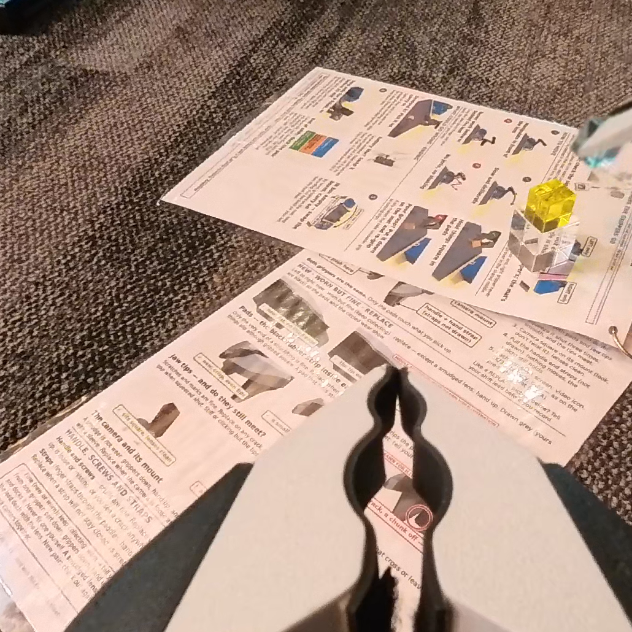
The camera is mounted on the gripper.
true distance the laminated sheet at (x=389, y=164) to the spot at (x=475, y=572) (cm): 50
the laminated sheet at (x=389, y=164) vs the spot at (x=350, y=531) farther: laminated sheet at (x=389, y=164)
Euclidean the yellow cube at (x=552, y=205)–the spot at (x=590, y=198) (cm): 14
range to the yellow cube at (x=552, y=205) (cm): 35
the spot at (x=475, y=572) depth estimate (cm): 6
Euclidean the spot at (x=99, y=50)–the spot at (x=389, y=573) (cm): 75
the spot at (x=590, y=198) depth value (cm): 45
